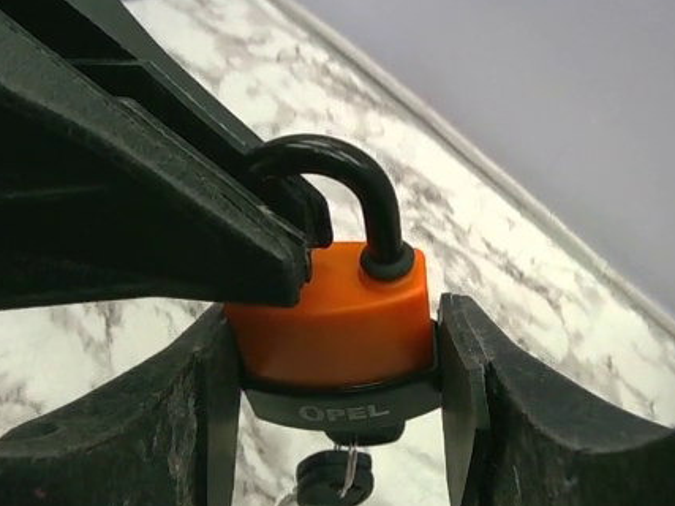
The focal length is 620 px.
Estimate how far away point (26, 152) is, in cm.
10.7
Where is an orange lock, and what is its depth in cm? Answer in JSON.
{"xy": [358, 328], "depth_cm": 12.7}
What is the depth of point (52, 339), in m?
0.432
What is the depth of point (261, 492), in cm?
40.9
